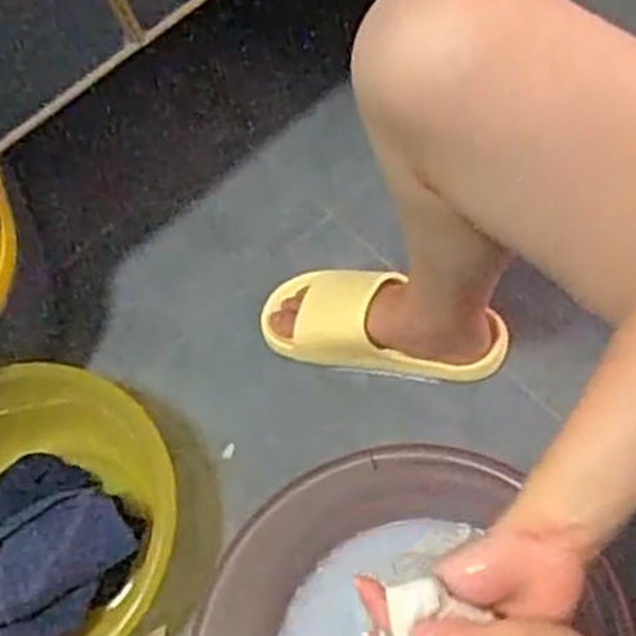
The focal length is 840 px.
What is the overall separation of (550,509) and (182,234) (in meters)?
0.66

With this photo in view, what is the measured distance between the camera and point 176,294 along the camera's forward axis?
0.96 m

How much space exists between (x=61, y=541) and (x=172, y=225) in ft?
1.25

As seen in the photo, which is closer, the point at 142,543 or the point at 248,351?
the point at 142,543

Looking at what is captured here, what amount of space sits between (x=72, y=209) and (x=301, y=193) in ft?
0.81

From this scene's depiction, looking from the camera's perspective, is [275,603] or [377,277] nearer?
[275,603]

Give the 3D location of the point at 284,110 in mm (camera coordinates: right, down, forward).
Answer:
(-35, -235, 996)

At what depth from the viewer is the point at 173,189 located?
99.6cm

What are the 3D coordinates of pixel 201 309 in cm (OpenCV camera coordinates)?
(-12.5, -0.7, 95.3)

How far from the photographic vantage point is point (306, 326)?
87.7 cm

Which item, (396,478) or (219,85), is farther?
(219,85)

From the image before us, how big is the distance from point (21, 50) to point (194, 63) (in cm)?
20.1

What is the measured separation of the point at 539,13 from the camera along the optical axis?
45.5 centimetres

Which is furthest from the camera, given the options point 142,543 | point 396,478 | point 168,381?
point 168,381

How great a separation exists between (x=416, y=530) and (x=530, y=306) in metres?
0.25

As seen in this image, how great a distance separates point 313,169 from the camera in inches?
39.27

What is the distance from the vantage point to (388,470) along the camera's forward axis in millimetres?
713

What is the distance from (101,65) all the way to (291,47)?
23.4 centimetres

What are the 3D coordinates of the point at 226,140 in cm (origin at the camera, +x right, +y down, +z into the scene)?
(-10.0, -19.9, 99.4)

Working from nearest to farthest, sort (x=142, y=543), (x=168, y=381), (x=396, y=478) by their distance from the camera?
(x=396, y=478) → (x=142, y=543) → (x=168, y=381)

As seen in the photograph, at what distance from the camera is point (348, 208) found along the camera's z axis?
96.8cm

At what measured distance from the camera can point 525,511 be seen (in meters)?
0.44

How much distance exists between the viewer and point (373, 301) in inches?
32.47
